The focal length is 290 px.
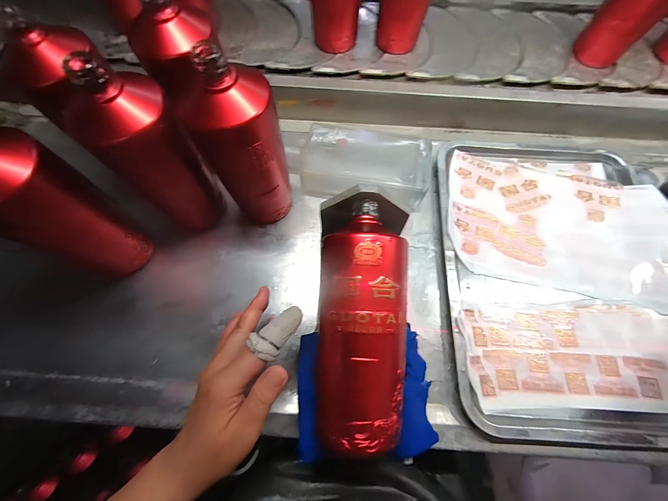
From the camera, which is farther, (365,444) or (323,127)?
(323,127)

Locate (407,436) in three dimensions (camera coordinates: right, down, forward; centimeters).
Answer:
(6.6, 16.8, 26.2)

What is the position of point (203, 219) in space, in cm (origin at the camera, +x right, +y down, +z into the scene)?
(-17.5, -4.1, 38.8)

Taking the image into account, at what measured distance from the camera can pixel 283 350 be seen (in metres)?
0.347

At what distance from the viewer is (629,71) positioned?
48.4 centimetres

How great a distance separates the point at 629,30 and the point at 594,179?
230mm

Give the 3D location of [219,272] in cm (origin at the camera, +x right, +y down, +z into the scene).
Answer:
(-15.3, 3.0, 38.7)

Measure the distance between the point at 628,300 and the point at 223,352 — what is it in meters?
0.491

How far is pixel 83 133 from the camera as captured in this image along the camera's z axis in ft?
0.872

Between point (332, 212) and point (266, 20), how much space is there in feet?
1.486

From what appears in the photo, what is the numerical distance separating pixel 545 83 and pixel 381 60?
0.886ft

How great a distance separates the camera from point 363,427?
23.3cm

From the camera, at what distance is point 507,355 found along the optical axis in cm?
34.1

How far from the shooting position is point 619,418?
320mm

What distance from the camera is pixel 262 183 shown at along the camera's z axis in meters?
0.341

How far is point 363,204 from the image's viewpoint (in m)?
0.290

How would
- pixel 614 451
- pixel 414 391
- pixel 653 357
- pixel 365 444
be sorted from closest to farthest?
pixel 365 444 < pixel 414 391 < pixel 614 451 < pixel 653 357

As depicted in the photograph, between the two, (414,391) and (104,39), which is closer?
(414,391)

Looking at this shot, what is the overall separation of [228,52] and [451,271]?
497mm

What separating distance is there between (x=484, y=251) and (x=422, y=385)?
0.202m

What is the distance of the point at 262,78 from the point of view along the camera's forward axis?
26.3 cm

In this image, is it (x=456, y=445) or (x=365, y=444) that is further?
(x=456, y=445)

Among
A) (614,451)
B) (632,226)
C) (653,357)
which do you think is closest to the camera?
(614,451)
